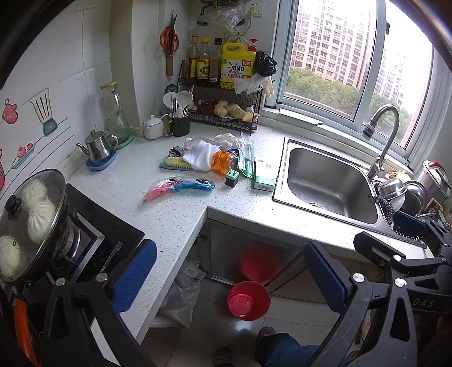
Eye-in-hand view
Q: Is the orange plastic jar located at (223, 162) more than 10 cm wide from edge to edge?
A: No
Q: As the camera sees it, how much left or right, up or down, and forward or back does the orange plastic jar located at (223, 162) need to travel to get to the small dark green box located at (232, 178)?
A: 2.3 cm right, 4.5 cm down and 1.4 cm back
